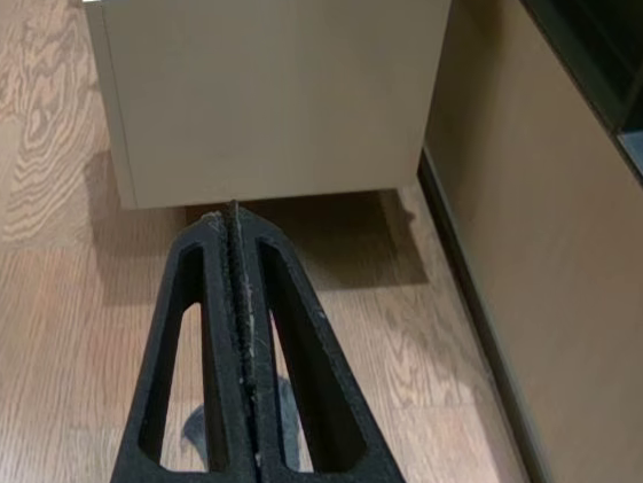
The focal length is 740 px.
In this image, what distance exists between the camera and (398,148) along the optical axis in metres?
0.939

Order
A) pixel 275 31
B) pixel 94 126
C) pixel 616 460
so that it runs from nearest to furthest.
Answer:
pixel 616 460 < pixel 275 31 < pixel 94 126

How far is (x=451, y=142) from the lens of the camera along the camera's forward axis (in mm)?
1007

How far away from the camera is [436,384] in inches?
35.32

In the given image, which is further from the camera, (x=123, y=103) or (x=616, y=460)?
(x=123, y=103)

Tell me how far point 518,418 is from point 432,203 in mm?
351

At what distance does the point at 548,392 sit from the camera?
783 millimetres

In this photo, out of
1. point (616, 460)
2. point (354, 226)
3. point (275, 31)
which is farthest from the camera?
point (354, 226)

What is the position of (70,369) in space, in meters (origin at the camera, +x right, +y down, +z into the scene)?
(-0.311, 0.157, 0.866)

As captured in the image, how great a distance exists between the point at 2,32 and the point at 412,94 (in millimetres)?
923

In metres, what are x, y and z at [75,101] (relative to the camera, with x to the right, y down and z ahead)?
(-0.436, -0.251, 1.247)

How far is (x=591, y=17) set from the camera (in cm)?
70.9

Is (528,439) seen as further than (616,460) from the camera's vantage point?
Yes

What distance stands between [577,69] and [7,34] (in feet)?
3.684

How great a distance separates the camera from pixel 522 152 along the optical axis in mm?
805

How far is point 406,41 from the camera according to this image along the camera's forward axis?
0.837 m

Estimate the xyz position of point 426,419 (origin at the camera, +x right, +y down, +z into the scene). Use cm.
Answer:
(11.2, 19.9, 86.4)

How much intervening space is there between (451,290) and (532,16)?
1.245ft

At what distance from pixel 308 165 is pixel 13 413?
18.46 inches

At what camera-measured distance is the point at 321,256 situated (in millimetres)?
1026

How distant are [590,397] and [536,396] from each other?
106 mm

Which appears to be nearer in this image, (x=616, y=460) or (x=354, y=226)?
(x=616, y=460)

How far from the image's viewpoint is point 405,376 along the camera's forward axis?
2.960 feet
